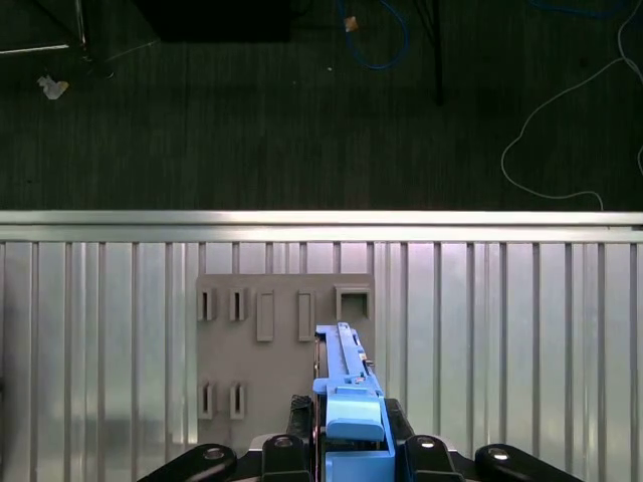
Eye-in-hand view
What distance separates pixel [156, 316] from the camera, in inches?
18.4 inches
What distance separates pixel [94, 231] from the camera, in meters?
0.467 meters
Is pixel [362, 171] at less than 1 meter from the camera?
nope
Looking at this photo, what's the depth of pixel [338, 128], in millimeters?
1303 millimeters
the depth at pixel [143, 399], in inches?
18.4 inches
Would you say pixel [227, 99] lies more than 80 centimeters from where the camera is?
yep
